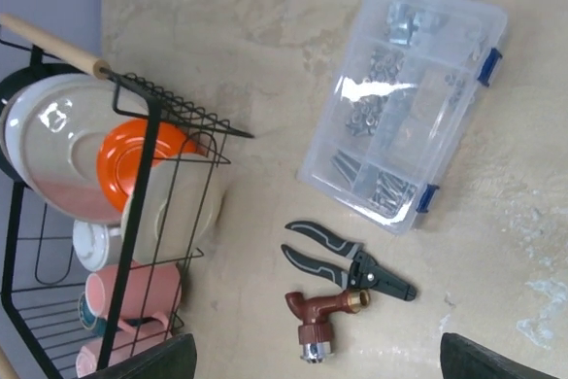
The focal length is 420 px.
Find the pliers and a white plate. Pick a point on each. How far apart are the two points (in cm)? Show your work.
Pliers: pixel (366, 275), depth: about 44.3 cm
White plate: pixel (63, 118), depth: about 56.4 cm
Offset in the image plane: about 44.3 cm
Depth offset = 56.4 - 44.3 = 12.1 cm
Total distance = sqrt(offset in the image plane^2 + depth offset^2) = sqrt(44.3^2 + 12.1^2) = 45.9 cm
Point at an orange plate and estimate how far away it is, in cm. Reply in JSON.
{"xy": [120, 152], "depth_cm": 57.4}
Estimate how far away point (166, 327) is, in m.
0.598
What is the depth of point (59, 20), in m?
0.717
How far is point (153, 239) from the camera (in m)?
0.487
